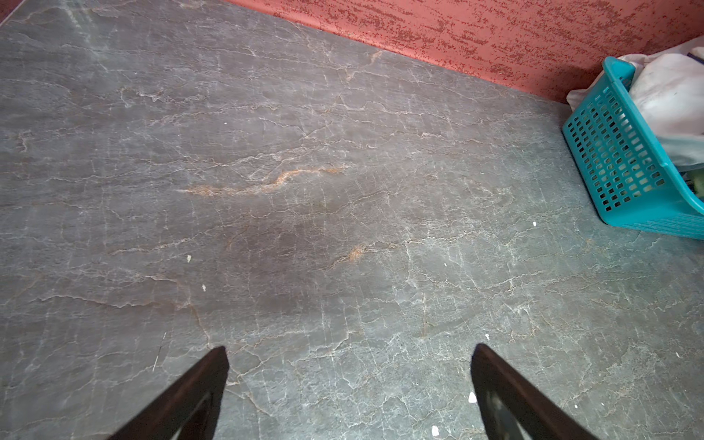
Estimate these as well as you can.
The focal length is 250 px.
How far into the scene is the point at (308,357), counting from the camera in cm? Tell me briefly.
Estimated at 21.4 cm.
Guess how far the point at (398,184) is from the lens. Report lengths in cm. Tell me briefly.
Maybe 31.6 cm.
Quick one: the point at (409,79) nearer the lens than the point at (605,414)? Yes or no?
no
